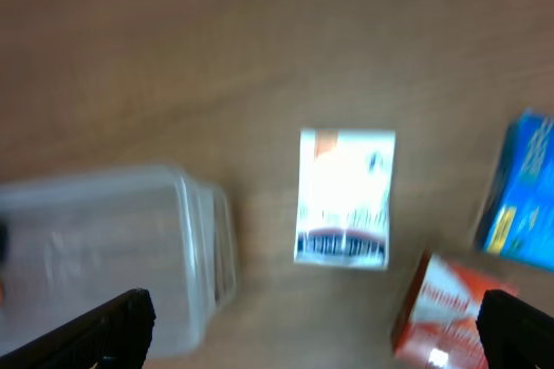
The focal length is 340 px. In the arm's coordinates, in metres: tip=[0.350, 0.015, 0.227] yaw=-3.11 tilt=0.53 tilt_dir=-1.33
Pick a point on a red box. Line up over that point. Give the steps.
Red box: at (435, 333)
Going straight down, the gripper lands at: (339, 245)
Error right in the image ≈ 0.076 m
Error up in the image ≈ -0.068 m
Image right, in the arm's axes = (cos(yaw), sin(yaw)) = (cos(-3.11), sin(-3.11)) = (-1.000, -0.032)
Image up, in the arm's axes = (-sin(yaw), cos(yaw)) = (0.032, -1.000)
Move = error right × image right + error up × image up = 0.076 × (-1.000, -0.032) + (-0.068) × (0.032, -1.000) = (-0.078, 0.066) m
New position = tip + move = (0.350, 0.015) + (-0.078, 0.066) = (0.272, 0.081) m
Length of the move = √((-0.078)² + 0.066²) = 0.102 m
Already lined up (within 0.02 m)? 0.102 ≥ 0.02, so no
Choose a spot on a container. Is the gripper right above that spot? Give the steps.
Container: at (115, 232)
Going straight down, the gripper lands at: (339, 245)
Error right in the image ≈ -0.234 m
Error up in the image ≈ 0.005 m
Image right, in the arm's axes = (cos(yaw), sin(yaw)) = (cos(-3.11), sin(-3.11)) = (-1.000, -0.032)
Image up, in the arm's axes = (-sin(yaw), cos(yaw)) = (0.032, -1.000)
Move = error right × image right + error up × image up = -0.234 × (-1.000, -0.032) + 0.005 × (0.032, -1.000) = (0.234, 0.002) m
New position = tip + move = (0.350, 0.015) + (0.234, 0.002) = (0.584, 0.017) m
Length of the move = √(0.234² + 0.002²) = 0.234 m
Lined up (within 0.02 m)? 0.234 ≥ 0.02, so no
